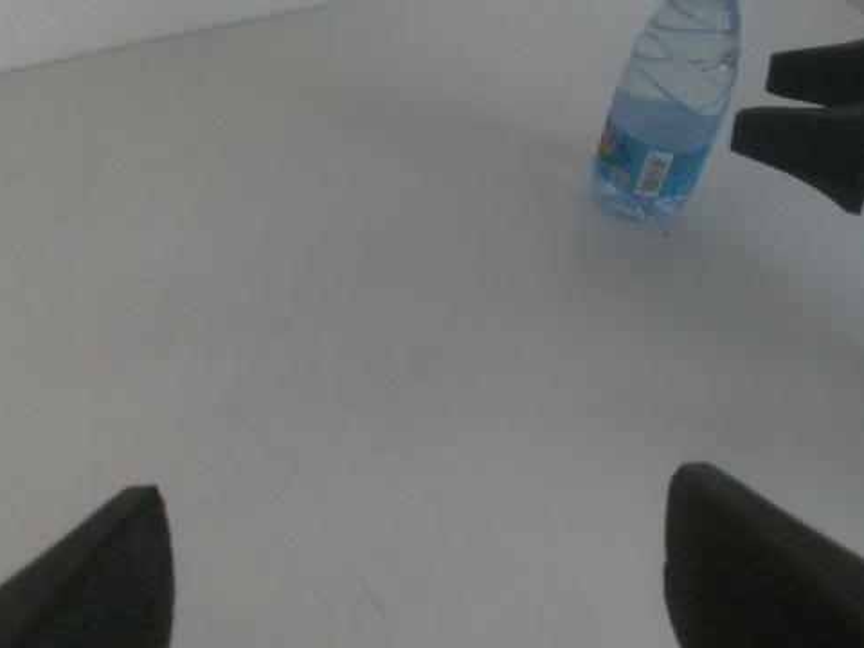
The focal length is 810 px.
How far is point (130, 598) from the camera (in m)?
0.101
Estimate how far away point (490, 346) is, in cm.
44.8
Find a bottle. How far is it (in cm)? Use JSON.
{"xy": [677, 80], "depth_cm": 44.6}
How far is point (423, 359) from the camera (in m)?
0.439
